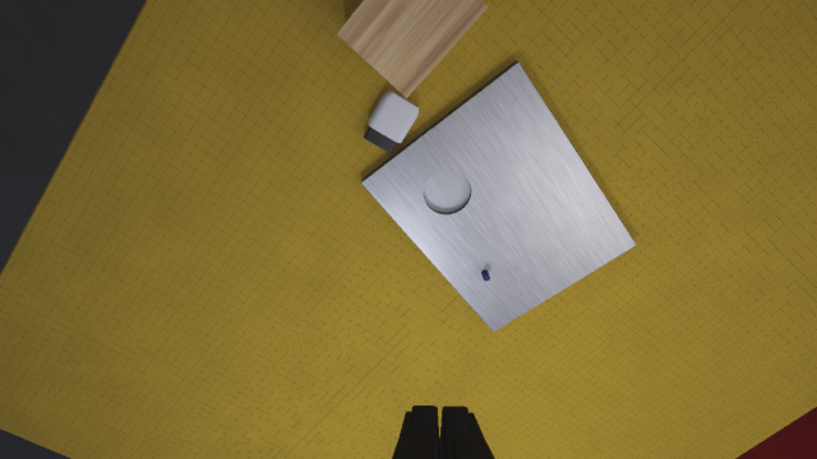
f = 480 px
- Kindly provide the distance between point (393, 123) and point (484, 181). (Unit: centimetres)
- approx. 9.8 centimeters
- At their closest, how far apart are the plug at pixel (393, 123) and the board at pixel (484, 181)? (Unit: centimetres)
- approx. 0.4 centimeters
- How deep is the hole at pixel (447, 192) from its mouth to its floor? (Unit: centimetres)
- approx. 0.6 centimeters
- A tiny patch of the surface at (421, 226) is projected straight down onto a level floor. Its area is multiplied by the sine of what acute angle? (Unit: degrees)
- approx. 90 deg
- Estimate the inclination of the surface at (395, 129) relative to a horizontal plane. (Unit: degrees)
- approx. 1 deg
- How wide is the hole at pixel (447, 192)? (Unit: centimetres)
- approx. 4.4 centimeters
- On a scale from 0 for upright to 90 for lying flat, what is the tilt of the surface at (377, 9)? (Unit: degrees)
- approx. 90 deg
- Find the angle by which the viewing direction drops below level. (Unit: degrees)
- approx. 64 deg
